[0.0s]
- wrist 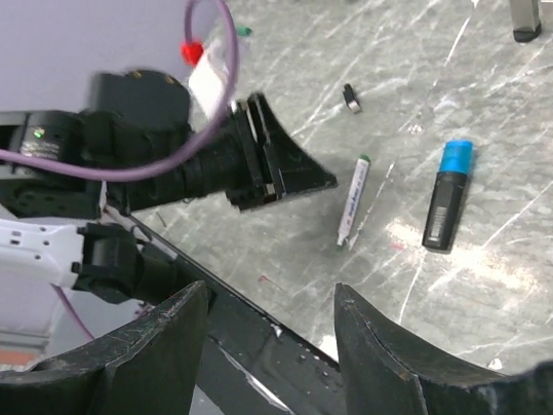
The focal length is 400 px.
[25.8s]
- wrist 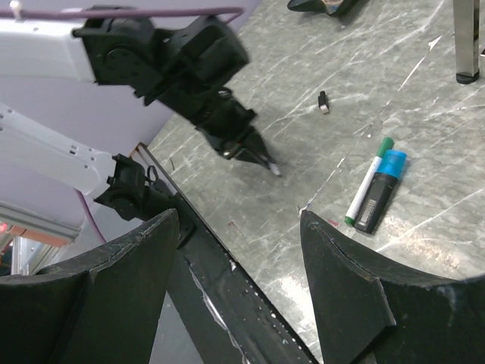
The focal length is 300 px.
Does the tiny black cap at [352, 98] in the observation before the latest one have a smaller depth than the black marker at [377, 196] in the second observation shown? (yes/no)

no

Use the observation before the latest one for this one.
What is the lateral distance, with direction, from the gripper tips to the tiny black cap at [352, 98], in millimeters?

right 86 mm

